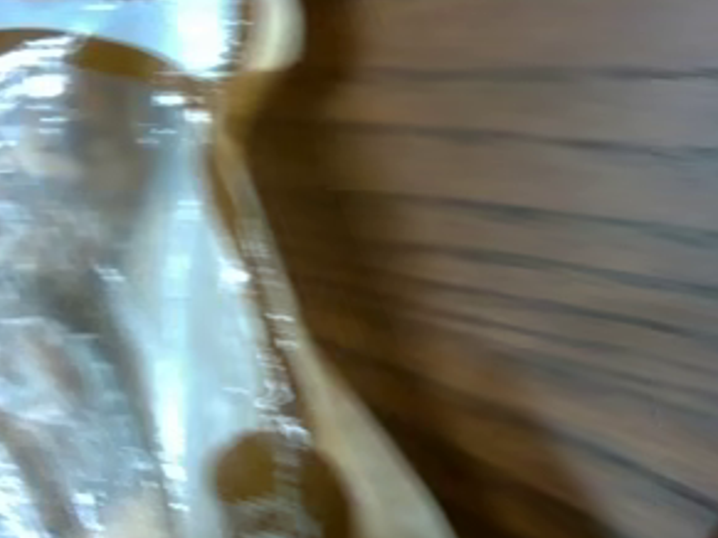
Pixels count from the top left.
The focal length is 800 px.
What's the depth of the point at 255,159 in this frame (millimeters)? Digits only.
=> 121
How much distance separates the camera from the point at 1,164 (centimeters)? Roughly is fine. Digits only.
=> 12
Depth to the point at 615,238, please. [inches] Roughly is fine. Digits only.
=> 4
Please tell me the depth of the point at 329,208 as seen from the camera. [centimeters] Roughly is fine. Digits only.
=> 11
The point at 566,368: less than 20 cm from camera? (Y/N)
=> Y
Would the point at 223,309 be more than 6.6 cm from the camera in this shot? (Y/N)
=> Y
